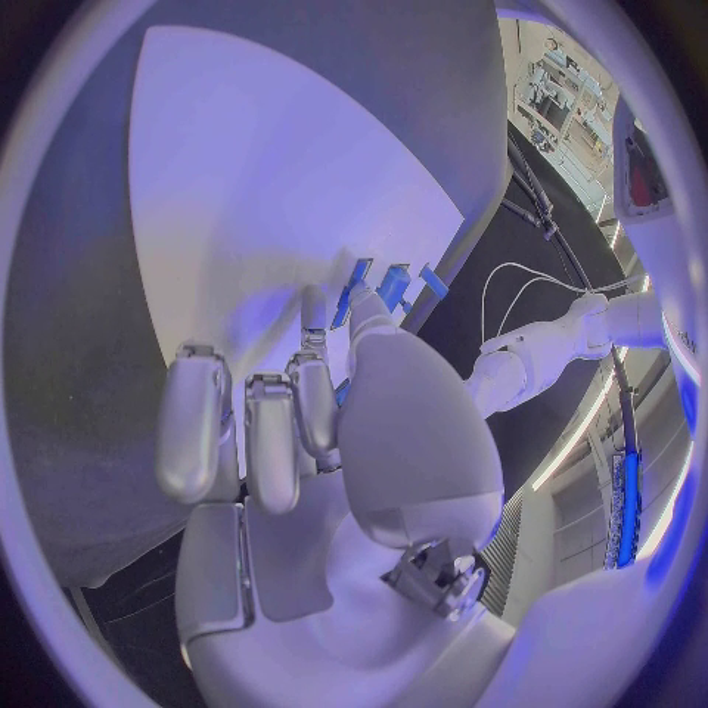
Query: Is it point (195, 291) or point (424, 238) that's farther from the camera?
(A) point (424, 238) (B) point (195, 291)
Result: A
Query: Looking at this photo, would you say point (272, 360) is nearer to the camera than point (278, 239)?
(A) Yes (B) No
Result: B
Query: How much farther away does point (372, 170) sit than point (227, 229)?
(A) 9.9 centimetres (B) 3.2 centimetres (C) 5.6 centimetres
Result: B
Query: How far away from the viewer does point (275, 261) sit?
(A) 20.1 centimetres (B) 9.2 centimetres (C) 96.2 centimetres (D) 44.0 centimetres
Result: B
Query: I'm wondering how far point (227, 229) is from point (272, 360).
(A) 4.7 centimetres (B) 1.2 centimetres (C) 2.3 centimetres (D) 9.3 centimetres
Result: D
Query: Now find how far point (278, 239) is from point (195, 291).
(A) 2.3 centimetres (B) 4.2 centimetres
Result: B
